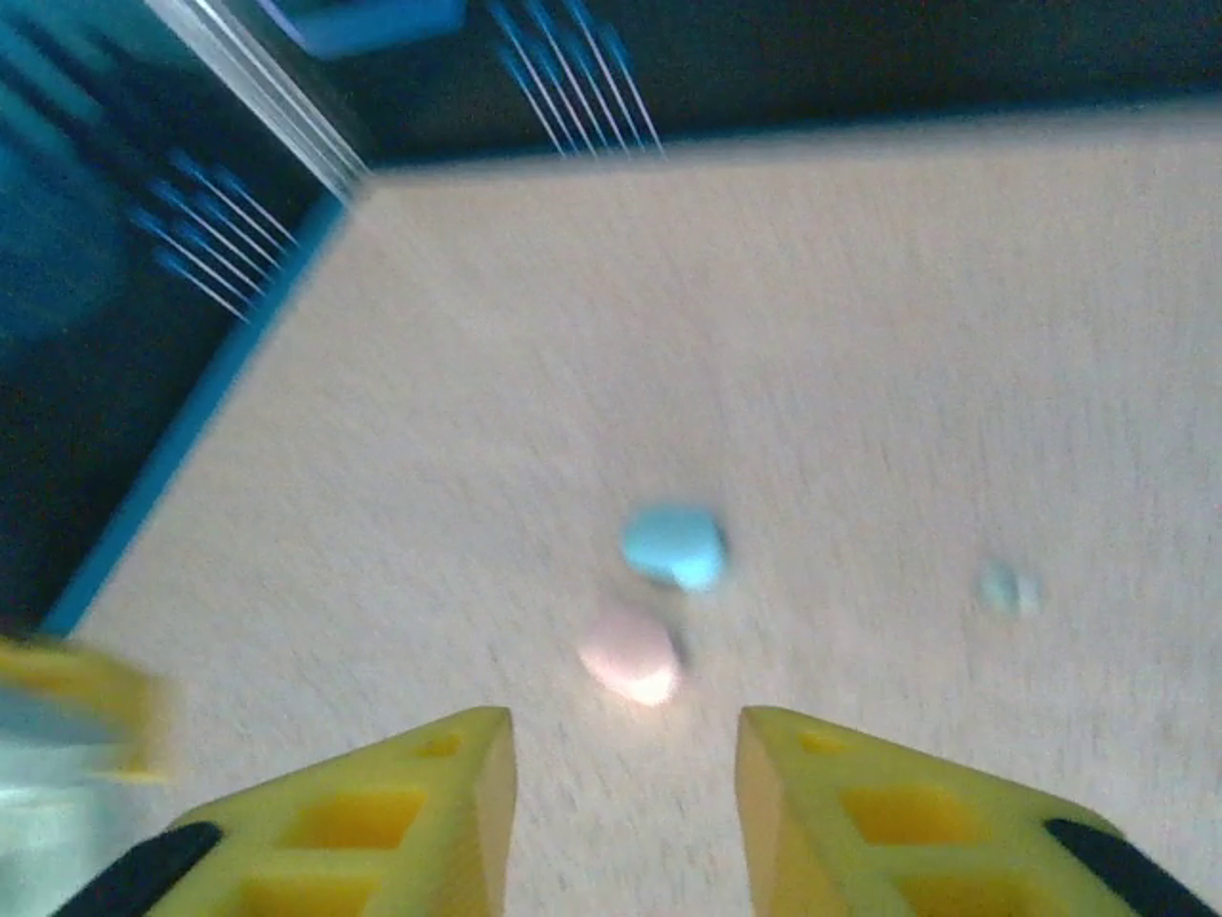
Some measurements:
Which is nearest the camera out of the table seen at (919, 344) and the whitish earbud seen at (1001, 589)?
The whitish earbud is nearer.
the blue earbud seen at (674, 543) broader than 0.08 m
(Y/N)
N
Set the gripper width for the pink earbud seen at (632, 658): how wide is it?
Around 0.055 m across.
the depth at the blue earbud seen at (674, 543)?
About 0.414 m from the camera.
